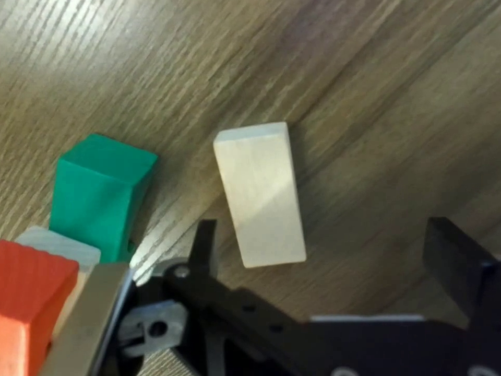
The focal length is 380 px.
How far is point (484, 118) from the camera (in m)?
0.149
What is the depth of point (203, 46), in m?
0.144
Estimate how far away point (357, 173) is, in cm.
16.3
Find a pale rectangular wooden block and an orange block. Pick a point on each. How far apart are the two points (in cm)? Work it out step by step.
Pale rectangular wooden block: pixel (262, 199), depth ≈ 15.3 cm
Orange block: pixel (2, 308), depth ≈ 11.3 cm
Offset in the image plane ≈ 8.3 cm
Depth offset = 15.3 − 11.3 = 4.0 cm
Straight-line distance = √(offset in the image plane² + depth offset²) = √(8.3² + 4.0²) = 9.2 cm
